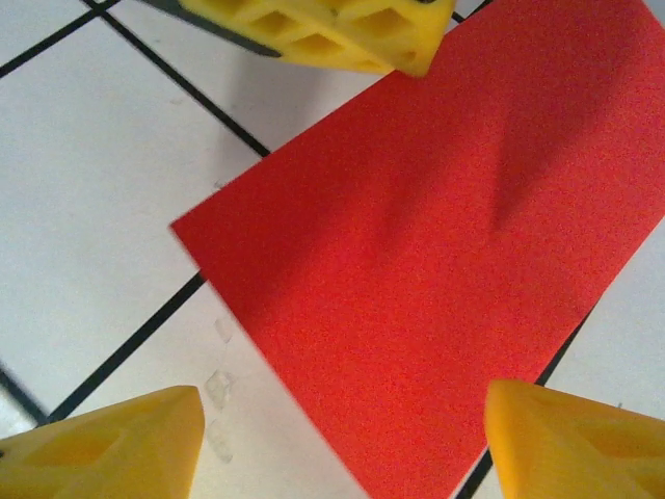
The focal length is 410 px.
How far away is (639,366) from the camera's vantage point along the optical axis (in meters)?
0.13

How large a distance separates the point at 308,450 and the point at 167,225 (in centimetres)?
8.0

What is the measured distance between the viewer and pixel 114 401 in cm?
11.4

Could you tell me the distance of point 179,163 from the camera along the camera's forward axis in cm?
13.6

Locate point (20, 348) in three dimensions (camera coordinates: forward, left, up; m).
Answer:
(0.115, 0.088, -0.027)

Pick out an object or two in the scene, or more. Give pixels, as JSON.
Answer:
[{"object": "paper", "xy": [436, 239]}]

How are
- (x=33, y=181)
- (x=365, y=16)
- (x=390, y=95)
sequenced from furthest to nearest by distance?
(x=33, y=181) > (x=390, y=95) > (x=365, y=16)

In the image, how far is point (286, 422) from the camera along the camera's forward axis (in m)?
0.12

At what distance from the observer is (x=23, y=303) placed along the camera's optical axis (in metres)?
0.12

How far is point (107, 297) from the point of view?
0.398ft

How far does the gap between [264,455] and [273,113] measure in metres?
0.11

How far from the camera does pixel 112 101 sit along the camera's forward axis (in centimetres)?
14.0

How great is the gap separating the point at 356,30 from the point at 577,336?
117mm

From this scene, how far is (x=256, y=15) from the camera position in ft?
0.26

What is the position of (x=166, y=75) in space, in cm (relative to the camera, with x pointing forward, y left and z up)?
(14.5, 5.9, 6.3)

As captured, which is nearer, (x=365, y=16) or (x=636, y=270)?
(x=365, y=16)
